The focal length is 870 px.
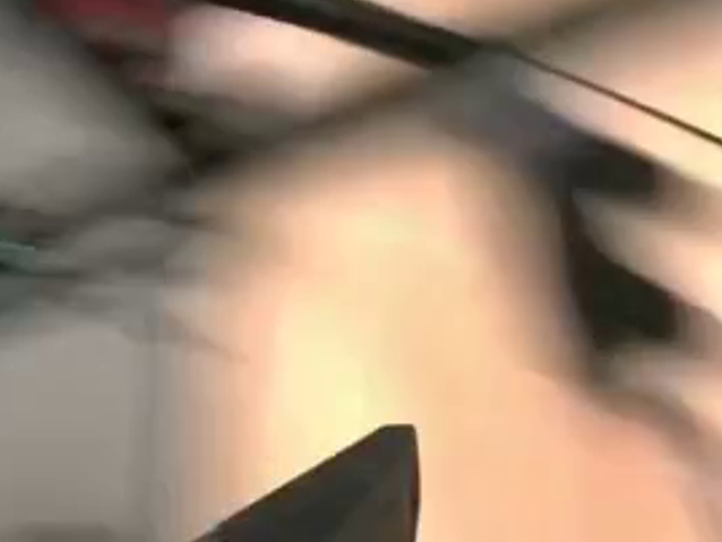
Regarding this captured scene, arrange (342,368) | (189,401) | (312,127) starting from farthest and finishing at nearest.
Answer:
(312,127) → (189,401) → (342,368)

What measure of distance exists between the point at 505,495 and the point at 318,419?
0.139m

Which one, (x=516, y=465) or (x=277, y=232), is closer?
(x=516, y=465)

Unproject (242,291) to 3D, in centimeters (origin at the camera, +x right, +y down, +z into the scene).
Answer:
(-7.8, 1.4, 63.3)

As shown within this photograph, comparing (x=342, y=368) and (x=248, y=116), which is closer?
(x=342, y=368)

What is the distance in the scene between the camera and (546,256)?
1.676 ft

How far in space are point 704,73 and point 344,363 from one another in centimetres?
29.2

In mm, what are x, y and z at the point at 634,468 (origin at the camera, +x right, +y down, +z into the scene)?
(134, 98, 410)

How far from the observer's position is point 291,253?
0.629 m

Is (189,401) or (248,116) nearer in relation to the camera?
(189,401)

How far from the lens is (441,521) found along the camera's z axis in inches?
17.77

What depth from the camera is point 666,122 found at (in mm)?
522

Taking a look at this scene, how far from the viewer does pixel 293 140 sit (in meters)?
0.673

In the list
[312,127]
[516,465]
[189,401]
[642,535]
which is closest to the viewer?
[642,535]

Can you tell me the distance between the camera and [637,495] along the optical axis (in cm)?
40.1

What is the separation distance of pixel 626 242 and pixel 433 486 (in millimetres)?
176

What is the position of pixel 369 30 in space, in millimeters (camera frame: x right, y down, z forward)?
(8, -151, 562)

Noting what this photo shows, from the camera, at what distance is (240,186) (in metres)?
0.682

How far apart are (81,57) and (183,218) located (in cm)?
15.8

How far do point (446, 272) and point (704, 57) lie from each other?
0.218 m

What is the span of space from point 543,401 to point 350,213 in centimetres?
22.2

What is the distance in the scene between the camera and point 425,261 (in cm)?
56.1

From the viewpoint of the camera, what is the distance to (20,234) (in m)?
0.761
